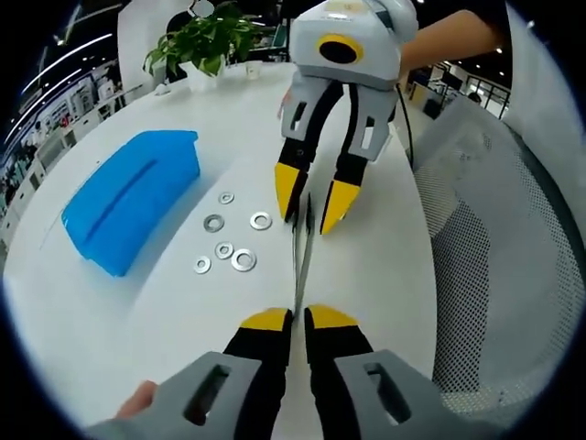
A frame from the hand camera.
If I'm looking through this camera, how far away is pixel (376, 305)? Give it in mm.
The camera is 127 mm from pixel (376, 305).
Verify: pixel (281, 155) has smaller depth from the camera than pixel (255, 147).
yes
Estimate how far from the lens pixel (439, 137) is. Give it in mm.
The camera is 229 mm from pixel (439, 137).
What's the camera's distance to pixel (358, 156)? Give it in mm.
It's about 128 mm away.
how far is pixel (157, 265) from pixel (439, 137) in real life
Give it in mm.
They're about 408 mm apart.
